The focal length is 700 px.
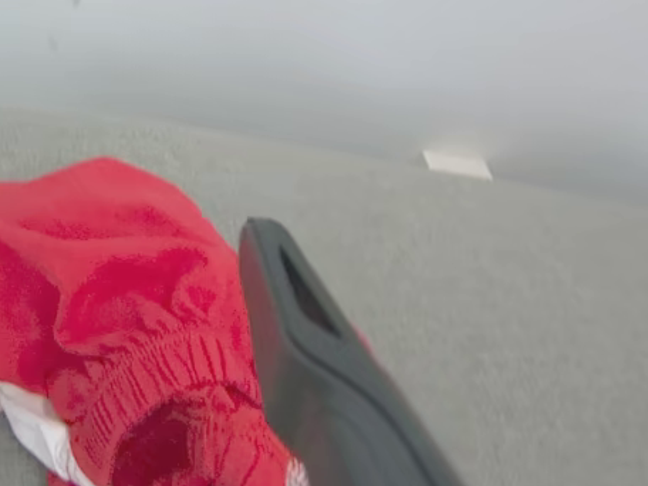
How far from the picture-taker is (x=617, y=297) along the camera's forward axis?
1.297 ft

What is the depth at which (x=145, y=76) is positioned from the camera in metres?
0.553

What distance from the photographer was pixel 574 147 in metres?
0.716

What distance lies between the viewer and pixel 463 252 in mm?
373

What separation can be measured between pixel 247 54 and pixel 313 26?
5.5cm

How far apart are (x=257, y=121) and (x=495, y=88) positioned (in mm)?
196

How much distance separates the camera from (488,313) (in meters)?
0.349

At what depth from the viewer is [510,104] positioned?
654 millimetres

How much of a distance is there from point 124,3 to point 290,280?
18.03 inches

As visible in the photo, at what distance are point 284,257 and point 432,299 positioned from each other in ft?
0.809

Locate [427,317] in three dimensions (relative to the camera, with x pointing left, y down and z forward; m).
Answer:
(-0.042, 0.032, 0.333)

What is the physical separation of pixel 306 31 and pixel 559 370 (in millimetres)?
318

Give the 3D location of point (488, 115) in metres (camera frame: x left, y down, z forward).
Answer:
(-0.136, -0.112, 0.662)

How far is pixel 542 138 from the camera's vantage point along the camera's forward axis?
2.288ft

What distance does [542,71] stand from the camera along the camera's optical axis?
0.628 metres

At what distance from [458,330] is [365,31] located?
30.3 cm

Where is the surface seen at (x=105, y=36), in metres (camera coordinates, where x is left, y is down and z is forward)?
(0.165, -0.162, 0.513)

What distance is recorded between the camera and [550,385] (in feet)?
1.107
